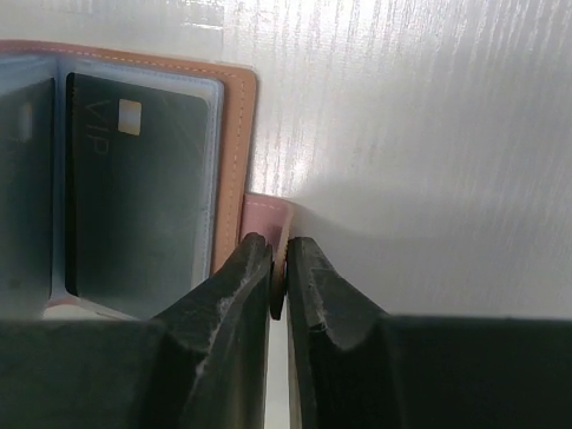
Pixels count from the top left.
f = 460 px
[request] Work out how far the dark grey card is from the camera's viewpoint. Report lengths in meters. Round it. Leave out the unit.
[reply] 0.14
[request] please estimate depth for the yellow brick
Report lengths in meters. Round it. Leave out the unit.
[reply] Not visible
